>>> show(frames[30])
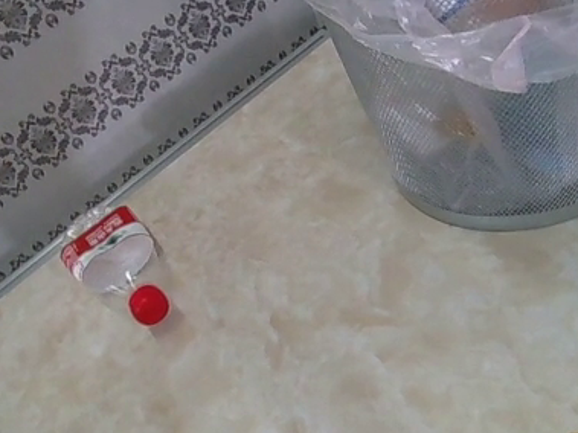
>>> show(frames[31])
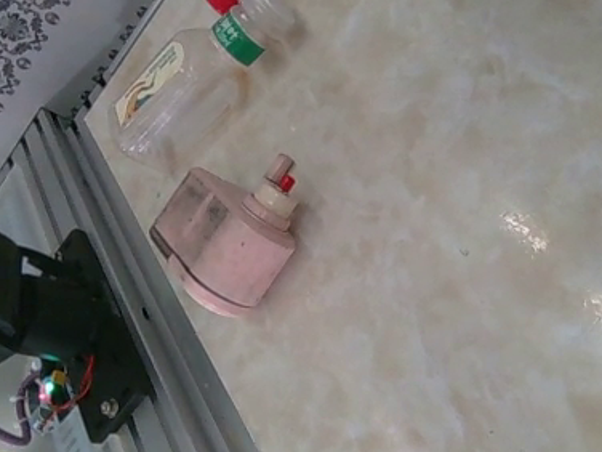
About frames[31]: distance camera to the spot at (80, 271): 0.555 metres.
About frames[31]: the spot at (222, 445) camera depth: 0.412 metres.
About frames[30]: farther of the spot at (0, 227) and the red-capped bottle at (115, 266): The spot at (0, 227).
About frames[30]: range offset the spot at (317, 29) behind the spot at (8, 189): 0.165 metres.
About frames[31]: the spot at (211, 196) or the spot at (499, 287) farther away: The spot at (211, 196).
